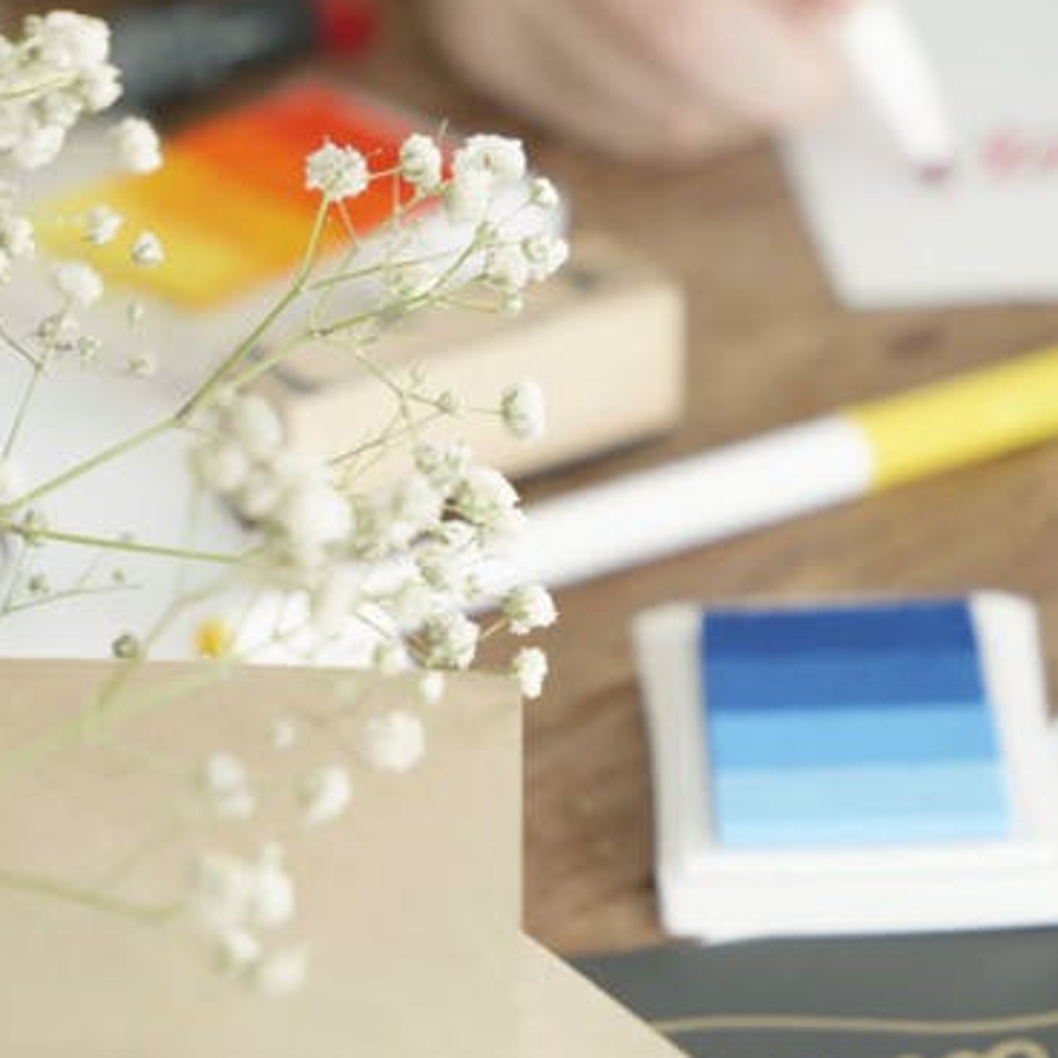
From the lens, the blue watercolor pan is about 67 centimetres away.
Comparing the point at [1030, 973] with the point at [372, 1010], the nearer to the camera is the point at [372, 1010].
From where the picture was taken, the point at [619, 688] is about 71 centimetres away.
The estimated depth of the point at [539, 64] from the camera is 88 centimetres.
The distance of the point at [619, 688] from the blue watercolor pan at [849, 728] is about 5 centimetres.
